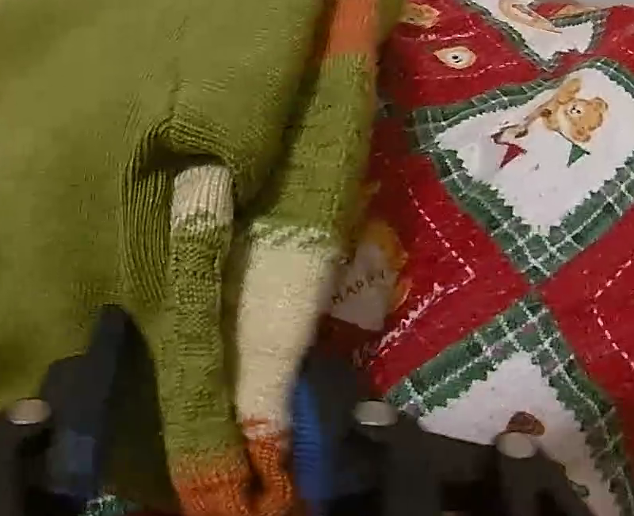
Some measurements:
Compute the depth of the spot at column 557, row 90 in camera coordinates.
17.1 cm.
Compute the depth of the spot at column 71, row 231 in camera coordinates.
11.4 cm.
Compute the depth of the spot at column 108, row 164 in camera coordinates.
11.4 cm.
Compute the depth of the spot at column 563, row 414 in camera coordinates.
11.4 cm.
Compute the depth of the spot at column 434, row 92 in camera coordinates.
19.4 cm.
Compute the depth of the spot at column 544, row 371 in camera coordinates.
12.1 cm.
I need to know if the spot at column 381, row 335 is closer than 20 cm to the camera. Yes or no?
Yes.
